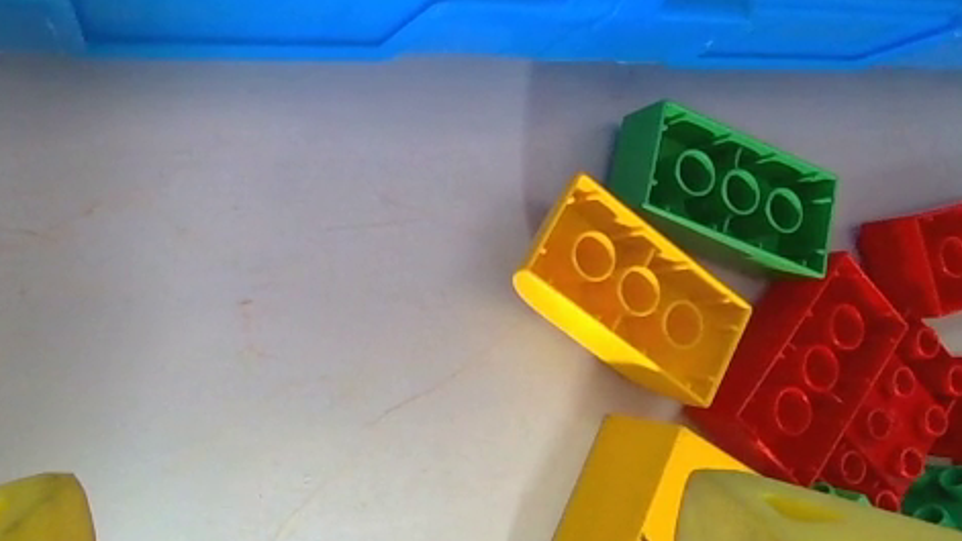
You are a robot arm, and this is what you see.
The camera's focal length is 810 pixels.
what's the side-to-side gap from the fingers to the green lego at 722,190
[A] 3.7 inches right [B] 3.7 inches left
A
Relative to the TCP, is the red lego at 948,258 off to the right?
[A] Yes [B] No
A
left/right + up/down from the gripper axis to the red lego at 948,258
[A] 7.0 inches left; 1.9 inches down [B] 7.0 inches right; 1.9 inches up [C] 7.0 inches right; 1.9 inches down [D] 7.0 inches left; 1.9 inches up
C
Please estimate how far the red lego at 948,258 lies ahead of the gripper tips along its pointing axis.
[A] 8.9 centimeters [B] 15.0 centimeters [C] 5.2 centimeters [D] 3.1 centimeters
B
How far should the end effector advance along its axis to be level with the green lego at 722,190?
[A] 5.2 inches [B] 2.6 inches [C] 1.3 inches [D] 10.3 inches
A
